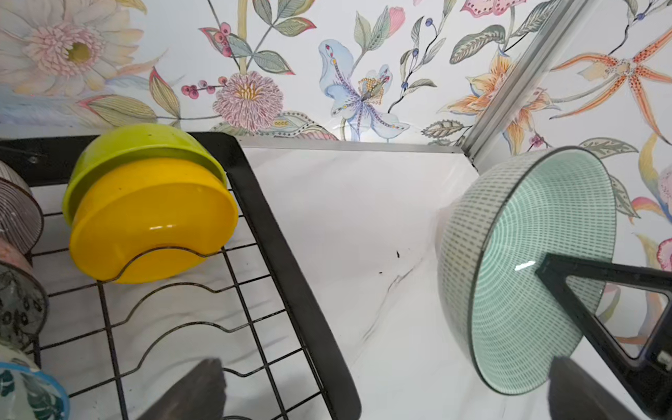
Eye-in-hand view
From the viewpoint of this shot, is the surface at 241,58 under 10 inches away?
no
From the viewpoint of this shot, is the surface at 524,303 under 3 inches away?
no
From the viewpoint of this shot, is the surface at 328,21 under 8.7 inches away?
no
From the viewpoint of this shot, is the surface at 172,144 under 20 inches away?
yes
